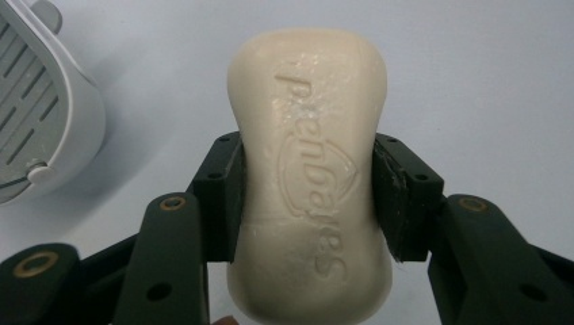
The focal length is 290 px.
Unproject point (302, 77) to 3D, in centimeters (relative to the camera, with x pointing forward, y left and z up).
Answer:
(7.6, -0.4, 2.2)

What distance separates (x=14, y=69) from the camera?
0.495 feet

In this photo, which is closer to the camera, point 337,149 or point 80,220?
point 337,149

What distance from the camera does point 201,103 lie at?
0.183 m

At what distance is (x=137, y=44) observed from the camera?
18.9 centimetres

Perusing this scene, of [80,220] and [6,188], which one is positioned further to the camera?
[80,220]

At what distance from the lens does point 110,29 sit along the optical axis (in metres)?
0.191

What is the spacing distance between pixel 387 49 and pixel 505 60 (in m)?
0.076

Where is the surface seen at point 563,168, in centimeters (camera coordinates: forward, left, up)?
(17.6, -16.6, -0.3)

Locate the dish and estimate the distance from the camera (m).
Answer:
(42,114), 0.148 m

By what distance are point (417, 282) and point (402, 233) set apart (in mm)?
116

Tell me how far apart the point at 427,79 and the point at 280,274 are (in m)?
0.164

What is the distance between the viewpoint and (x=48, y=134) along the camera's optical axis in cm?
14.7

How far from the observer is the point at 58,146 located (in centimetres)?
13.0

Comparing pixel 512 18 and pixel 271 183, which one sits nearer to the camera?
pixel 271 183

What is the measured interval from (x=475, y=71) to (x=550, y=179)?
0.079 metres

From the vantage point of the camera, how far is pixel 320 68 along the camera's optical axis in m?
0.076

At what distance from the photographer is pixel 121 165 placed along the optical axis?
0.176 meters
